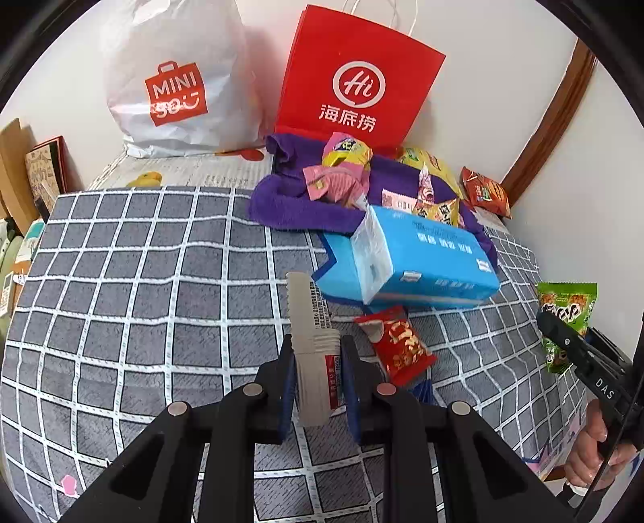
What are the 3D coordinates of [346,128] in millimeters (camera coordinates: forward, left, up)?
(356, -49, 251)

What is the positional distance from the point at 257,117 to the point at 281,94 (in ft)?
0.186

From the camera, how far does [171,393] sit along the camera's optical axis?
13.1cm

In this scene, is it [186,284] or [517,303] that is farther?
[517,303]

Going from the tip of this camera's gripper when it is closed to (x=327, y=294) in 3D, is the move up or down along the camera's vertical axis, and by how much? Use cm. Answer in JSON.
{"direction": "up", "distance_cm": 2.1}

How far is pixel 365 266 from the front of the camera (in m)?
0.231

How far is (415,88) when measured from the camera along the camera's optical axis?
0.941 feet

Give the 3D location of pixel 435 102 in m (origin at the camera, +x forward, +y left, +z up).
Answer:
(0.392, -0.258, 0.387)

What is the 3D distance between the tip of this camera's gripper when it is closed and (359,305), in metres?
0.100

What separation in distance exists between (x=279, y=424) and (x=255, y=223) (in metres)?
0.220

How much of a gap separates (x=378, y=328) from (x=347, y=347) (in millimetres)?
92

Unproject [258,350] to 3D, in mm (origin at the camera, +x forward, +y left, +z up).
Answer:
(172, 43, -52)

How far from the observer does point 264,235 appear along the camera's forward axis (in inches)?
9.62

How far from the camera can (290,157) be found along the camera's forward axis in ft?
1.117

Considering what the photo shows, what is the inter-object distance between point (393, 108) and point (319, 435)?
1.455ft

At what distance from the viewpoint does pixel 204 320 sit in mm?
174

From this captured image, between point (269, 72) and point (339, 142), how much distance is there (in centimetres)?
22.1

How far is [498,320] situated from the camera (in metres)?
0.264

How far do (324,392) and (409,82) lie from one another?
42.9cm

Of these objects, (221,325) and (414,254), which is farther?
(414,254)

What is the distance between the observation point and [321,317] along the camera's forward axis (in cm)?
12.2

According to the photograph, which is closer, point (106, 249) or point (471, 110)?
point (106, 249)

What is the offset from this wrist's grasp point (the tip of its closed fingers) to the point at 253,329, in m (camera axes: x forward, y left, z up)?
(0.050, 0.048, -0.003)

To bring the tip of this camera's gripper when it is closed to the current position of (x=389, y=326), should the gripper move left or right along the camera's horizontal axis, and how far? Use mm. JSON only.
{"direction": "right", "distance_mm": 57}

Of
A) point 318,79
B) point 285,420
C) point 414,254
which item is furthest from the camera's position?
point 318,79

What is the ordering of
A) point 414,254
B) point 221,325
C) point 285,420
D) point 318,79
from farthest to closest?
point 318,79 > point 414,254 > point 221,325 > point 285,420

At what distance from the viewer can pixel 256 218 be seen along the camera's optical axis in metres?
0.248
